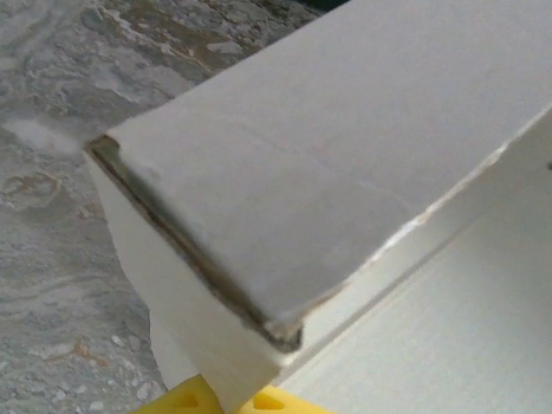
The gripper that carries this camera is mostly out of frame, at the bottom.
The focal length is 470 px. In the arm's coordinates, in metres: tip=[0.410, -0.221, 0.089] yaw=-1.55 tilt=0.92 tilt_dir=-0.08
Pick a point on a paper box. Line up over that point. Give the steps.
Paper box: pixel (332, 125)
Spot straight below the gripper: (225, 407)
Gap right in the picture ≈ 0.009 m
Gap up in the picture ≈ 0.032 m
Picture right, in the arm's axes = (cos(yaw), sin(yaw)) = (cos(-1.55), sin(-1.55)) = (0.021, -1.000)
Picture up, in the arm's axes = (-sin(yaw), cos(yaw)) = (1.000, 0.021)
Move = gap right × picture right + gap up × picture up = 0.009 × (0.021, -1.000) + 0.032 × (1.000, 0.021) = (0.032, -0.008) m
New position = tip + move = (0.410, -0.221) + (0.032, -0.008) = (0.442, -0.229) m
Distance to move = √(0.032² + (-0.008)²) = 0.033 m
Lined up to begin with (within 0.02 m)? 0.033 ≥ 0.02, so no
